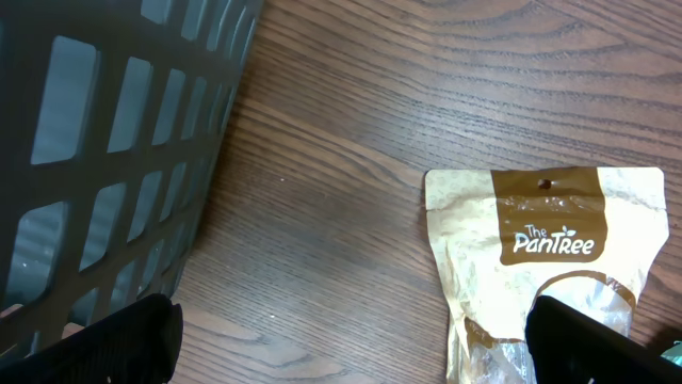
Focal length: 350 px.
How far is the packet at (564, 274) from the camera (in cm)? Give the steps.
Real size ≈ 13.6 cm
Edge pixels: (440, 276), (647, 273)
Apparent size = sqrt((647 - 440)^2 + (276 - 273)^2) = 207 px
Depth = focal length * real size / apparent size = 350 * 13.6 / 207 = 23.0 cm
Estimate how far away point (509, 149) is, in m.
0.232
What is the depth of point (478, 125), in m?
0.230
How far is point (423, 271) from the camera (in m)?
0.250
